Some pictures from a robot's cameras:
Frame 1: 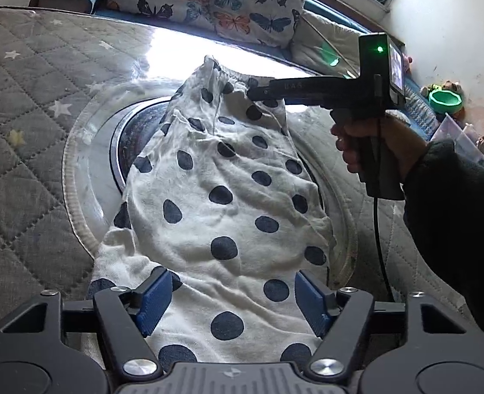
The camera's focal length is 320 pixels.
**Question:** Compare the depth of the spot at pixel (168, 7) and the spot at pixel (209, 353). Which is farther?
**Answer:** In terms of distance to the camera, between the spot at pixel (168, 7) and the spot at pixel (209, 353) the larger belongs to the spot at pixel (168, 7).

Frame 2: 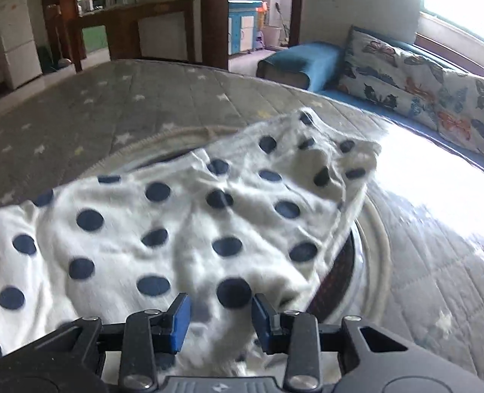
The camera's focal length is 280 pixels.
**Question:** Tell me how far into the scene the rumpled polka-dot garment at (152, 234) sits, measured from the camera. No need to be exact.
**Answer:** The range from the camera to the rumpled polka-dot garment at (152, 234) is 21 cm.

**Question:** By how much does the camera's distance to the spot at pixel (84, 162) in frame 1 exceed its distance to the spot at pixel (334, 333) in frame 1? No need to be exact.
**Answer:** Subtracting the depth of the spot at pixel (334, 333) in frame 1 from that of the spot at pixel (84, 162) in frame 1 gives 16 cm.

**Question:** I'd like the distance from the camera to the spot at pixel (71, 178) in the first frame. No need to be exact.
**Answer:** In camera coordinates, the spot at pixel (71, 178) in the first frame has a depth of 22 cm.

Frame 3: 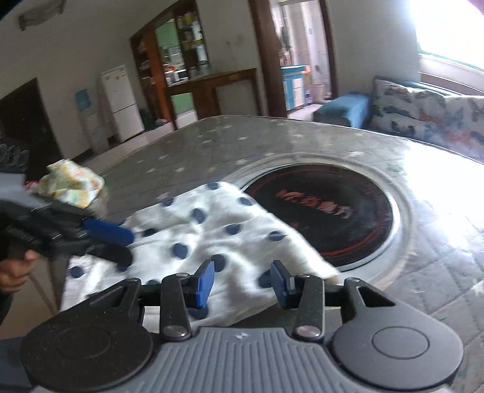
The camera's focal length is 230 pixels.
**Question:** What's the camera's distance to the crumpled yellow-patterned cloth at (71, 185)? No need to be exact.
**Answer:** The depth of the crumpled yellow-patterned cloth at (71, 185) is 40 cm.

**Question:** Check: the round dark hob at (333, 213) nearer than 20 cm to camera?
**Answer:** no

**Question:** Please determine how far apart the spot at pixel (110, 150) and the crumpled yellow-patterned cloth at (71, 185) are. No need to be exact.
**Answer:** The real-world distance between the spot at pixel (110, 150) and the crumpled yellow-patterned cloth at (71, 185) is approximately 380 cm.

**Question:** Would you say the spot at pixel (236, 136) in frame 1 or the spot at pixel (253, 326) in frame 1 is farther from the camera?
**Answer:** Checking the spot at pixel (236, 136) in frame 1 against the spot at pixel (253, 326) in frame 1, the farther from the camera turns out to be the spot at pixel (236, 136) in frame 1.

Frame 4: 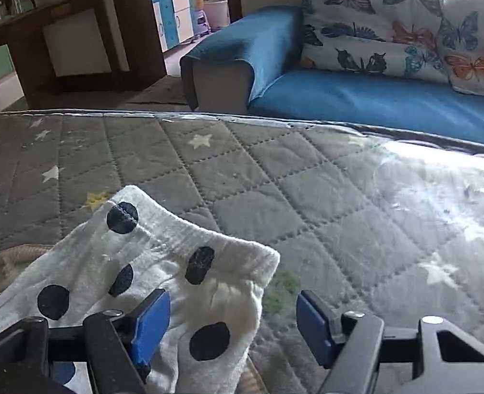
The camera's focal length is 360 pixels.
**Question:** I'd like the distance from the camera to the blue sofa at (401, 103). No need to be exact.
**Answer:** The depth at the blue sofa at (401, 103) is 102 cm.

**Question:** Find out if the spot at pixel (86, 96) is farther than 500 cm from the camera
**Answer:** no

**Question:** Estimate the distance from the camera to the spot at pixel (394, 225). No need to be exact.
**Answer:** Relative to the camera, the spot at pixel (394, 225) sits at a depth of 21 cm.

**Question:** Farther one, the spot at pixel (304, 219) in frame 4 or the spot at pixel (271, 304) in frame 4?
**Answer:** Comparing how far the spot at pixel (304, 219) in frame 4 and the spot at pixel (271, 304) in frame 4 are from the camera, the farther is the spot at pixel (304, 219) in frame 4.

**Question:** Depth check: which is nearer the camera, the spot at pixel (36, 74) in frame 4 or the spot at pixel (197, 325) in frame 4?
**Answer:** The nearer to the camera, of the spot at pixel (36, 74) in frame 4 and the spot at pixel (197, 325) in frame 4, is the spot at pixel (197, 325) in frame 4.

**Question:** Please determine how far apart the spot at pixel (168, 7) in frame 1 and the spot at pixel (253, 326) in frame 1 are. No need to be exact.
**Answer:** The segment joining the spot at pixel (168, 7) in frame 1 and the spot at pixel (253, 326) in frame 1 has a length of 161 cm.

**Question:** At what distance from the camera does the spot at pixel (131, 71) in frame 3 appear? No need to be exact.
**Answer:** The distance from the camera to the spot at pixel (131, 71) in frame 3 comes out to 359 cm.

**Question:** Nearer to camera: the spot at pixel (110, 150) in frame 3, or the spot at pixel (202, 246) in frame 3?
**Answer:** Depth-wise, of the spot at pixel (110, 150) in frame 3 and the spot at pixel (202, 246) in frame 3, the nearer is the spot at pixel (202, 246) in frame 3.

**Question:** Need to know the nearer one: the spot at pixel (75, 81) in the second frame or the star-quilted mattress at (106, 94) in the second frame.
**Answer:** In the comparison between the spot at pixel (75, 81) in the second frame and the star-quilted mattress at (106, 94) in the second frame, the closer to the camera is the star-quilted mattress at (106, 94) in the second frame.

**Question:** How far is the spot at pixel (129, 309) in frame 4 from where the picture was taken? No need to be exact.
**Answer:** In camera coordinates, the spot at pixel (129, 309) in frame 4 has a depth of 17 cm.

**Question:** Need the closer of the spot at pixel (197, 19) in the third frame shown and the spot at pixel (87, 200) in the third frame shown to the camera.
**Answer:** Between the spot at pixel (197, 19) in the third frame shown and the spot at pixel (87, 200) in the third frame shown, the one more in the foreground is the spot at pixel (87, 200) in the third frame shown.

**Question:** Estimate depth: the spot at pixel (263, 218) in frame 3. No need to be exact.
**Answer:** Measured from the camera, the spot at pixel (263, 218) in frame 3 is 25 cm away.

